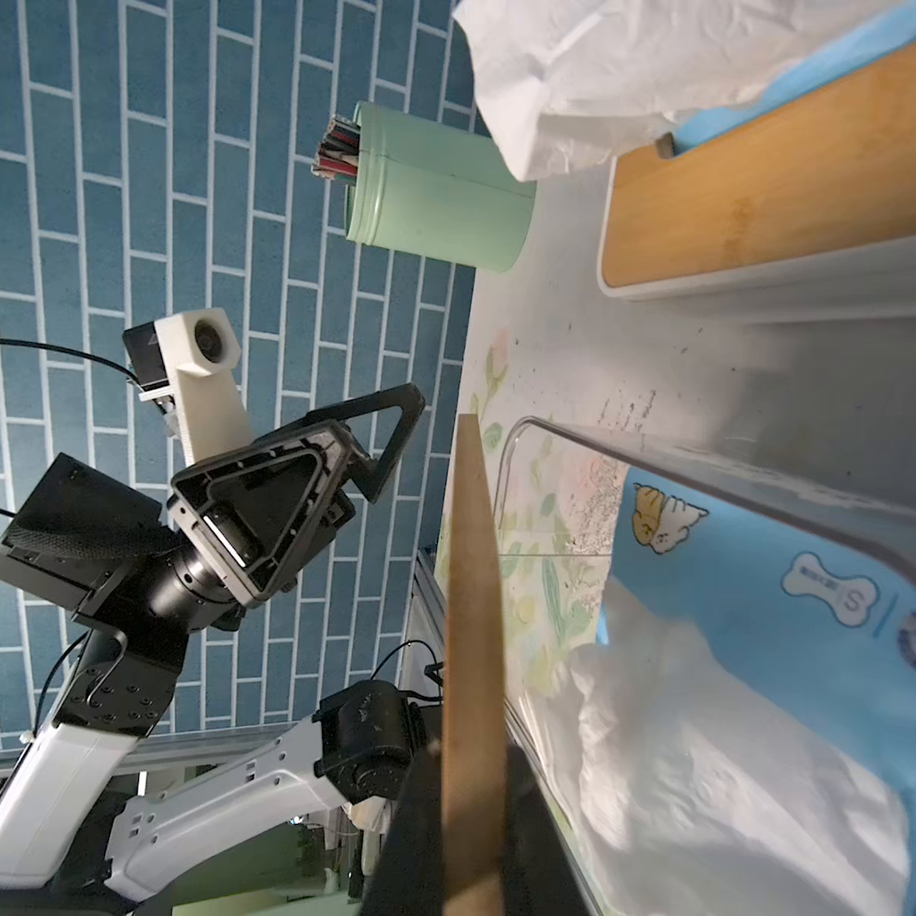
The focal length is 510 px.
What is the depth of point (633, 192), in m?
0.21
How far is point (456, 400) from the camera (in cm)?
72.2
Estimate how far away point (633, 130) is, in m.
0.18
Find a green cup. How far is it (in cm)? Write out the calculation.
Position in the image: (437, 201)
Edge pixels: (358, 172), (532, 208)
Size in pixels = sqrt((532 - 358)**2 + (208 - 172)**2) = 178 px
Actual size ~ 15.5 cm
Distance = focal length * actual size / size in pixels = 510 * 15.5 / 178 = 44.4 cm
